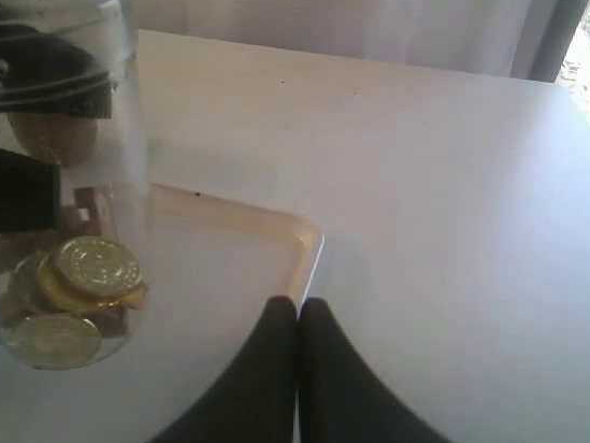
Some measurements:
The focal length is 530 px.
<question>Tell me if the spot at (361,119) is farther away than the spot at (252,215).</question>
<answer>Yes</answer>
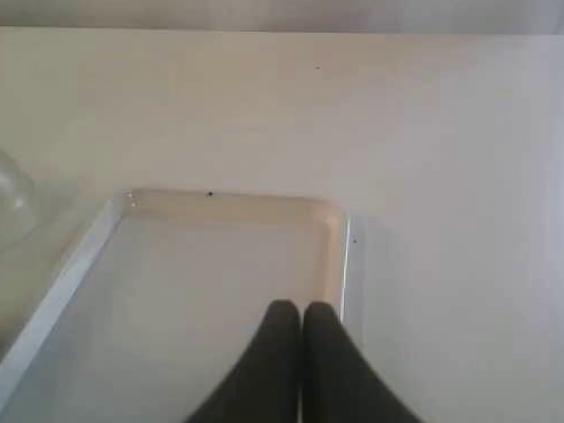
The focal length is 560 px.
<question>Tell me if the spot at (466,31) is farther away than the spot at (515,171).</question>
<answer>Yes</answer>
